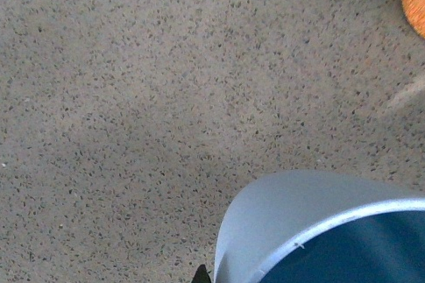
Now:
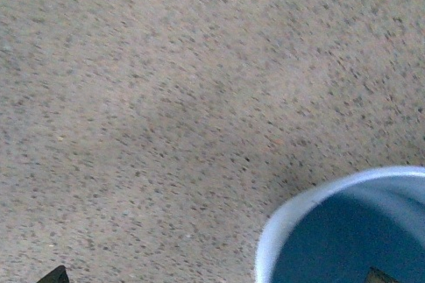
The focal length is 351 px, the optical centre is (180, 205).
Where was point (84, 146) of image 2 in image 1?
[24, 170]
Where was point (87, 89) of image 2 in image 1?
[26, 122]
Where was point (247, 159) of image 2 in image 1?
[162, 174]
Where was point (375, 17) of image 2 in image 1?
[260, 51]
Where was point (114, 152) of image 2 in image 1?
[50, 175]
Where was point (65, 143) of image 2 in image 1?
[8, 168]
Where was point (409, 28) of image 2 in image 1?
[288, 59]
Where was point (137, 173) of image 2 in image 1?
[69, 191]
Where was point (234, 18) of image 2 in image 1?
[146, 57]
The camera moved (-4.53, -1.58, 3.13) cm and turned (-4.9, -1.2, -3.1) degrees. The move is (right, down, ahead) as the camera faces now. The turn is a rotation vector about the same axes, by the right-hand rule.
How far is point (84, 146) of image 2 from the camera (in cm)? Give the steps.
Match in image 1: (24, 170)
Lens distortion: small
Corrected for the turn = (24, 170) rotated by (4.9, 1.2, 3.1) degrees = (34, 132)
Disparity in x = 34 - 84 = -50 px
Pixels from centre = 34 - 180 = -146 px
Depth = (focal length * move right - pixels from centre * move ahead) / disparity = (351 * (-4.53) - (-146) * 3.13) / (-50) = (-1590.03 - (-456.98)) / (-50) = -1133.05 / (-50) = 22.7 cm
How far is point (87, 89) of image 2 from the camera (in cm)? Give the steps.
Match in image 1: (26, 122)
Lens distortion: small
Corrected for the turn = (26, 122) rotated by (4.9, 1.2, 3.1) degrees = (37, 82)
Disparity in x = 37 - 87 = -50 px
Pixels from centre = 37 - 180 = -143 px
Depth = (focal length * move right - pixels from centre * move ahead) / disparity = (351 * (-4.53) - (-143) * 3.13) / (-50) = (-1590.03 - (-447.59)) / (-50) = -1142.44 / (-50) = 22.8 cm
